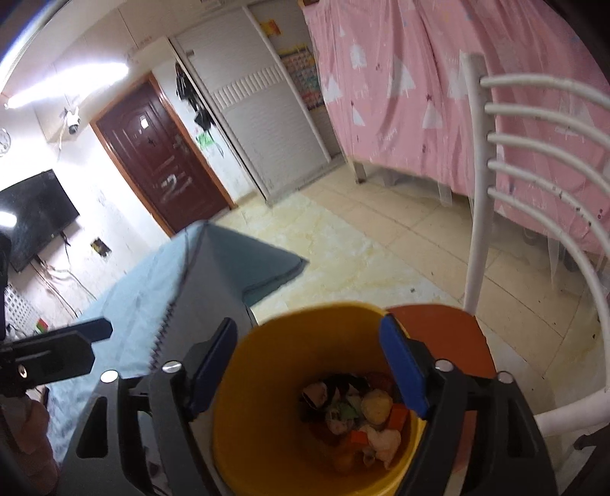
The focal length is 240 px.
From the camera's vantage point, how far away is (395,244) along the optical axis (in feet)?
3.85

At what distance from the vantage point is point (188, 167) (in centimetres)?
224.5

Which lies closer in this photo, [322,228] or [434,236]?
[434,236]

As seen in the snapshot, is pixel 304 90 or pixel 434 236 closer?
pixel 434 236

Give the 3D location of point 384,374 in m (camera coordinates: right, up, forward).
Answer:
(0.117, -0.171, 0.310)

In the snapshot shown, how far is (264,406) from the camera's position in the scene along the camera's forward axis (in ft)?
0.92

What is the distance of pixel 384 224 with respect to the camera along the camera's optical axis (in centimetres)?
132.8

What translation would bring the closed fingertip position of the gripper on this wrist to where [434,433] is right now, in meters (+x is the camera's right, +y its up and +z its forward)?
(0.032, -0.009, -0.088)

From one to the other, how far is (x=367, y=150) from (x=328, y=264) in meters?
0.80

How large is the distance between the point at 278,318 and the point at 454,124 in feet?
3.42

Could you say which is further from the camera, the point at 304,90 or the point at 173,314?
the point at 304,90

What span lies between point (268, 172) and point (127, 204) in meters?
1.73

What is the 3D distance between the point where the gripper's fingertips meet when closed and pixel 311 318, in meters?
0.14

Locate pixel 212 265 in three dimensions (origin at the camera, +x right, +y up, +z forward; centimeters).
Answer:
(-13.2, -0.7, 31.1)

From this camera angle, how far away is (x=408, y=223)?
1238 mm

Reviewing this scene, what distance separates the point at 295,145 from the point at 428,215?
4.605ft

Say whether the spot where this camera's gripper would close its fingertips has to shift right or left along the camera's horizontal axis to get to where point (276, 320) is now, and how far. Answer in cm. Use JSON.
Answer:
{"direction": "left", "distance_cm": 3.7}

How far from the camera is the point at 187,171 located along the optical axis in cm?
226.4

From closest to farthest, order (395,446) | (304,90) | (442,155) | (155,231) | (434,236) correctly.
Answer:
(395,446), (442,155), (434,236), (304,90), (155,231)

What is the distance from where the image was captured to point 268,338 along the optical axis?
28.4cm

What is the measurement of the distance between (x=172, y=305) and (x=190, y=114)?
2.60 metres

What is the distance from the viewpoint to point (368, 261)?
1.18 metres

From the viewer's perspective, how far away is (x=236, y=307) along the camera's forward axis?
341mm

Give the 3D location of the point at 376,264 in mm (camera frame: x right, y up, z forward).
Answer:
(350, -21, 1139)

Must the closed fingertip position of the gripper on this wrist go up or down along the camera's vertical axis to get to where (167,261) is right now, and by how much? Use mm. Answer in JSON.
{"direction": "up", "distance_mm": 35}

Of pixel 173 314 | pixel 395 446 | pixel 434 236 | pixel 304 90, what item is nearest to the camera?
pixel 173 314

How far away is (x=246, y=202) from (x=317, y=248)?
1.55 m
